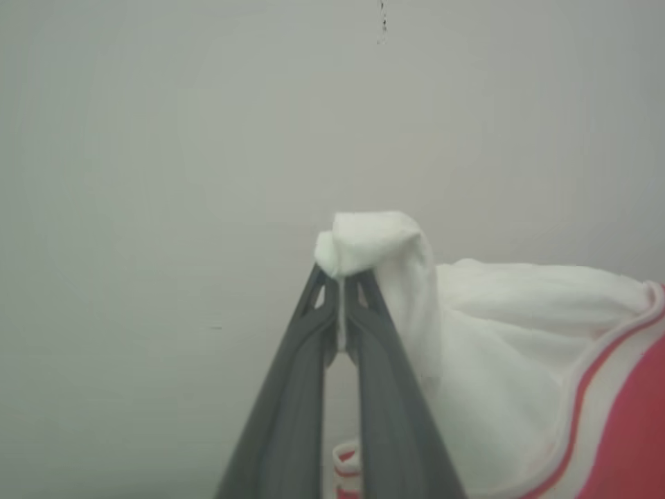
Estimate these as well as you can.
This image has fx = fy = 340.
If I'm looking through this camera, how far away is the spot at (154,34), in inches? 14.4 inches
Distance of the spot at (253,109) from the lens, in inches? 15.3 inches
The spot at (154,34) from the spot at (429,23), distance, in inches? 12.3 inches
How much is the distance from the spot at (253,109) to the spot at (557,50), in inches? 15.7 inches
